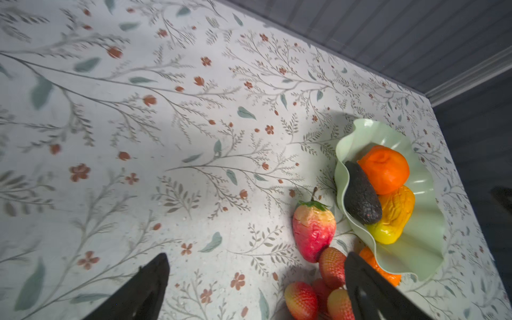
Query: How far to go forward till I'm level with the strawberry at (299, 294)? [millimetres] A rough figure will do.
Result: ~53 mm.
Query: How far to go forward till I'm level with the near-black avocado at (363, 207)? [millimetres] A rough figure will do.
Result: ~140 mm.
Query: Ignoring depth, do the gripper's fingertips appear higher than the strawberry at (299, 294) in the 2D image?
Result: Yes.
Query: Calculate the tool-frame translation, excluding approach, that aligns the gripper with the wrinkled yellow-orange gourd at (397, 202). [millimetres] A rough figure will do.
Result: 232 mm right and 101 mm down.
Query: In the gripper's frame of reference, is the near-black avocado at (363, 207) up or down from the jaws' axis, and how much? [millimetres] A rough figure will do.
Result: 86 mm down.
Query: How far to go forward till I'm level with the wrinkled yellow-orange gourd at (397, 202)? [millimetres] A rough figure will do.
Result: ~167 mm.
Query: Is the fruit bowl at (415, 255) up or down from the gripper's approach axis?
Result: Down.
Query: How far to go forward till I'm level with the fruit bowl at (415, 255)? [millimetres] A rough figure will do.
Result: ~108 mm.
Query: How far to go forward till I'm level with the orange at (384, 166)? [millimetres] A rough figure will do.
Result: ~186 mm.
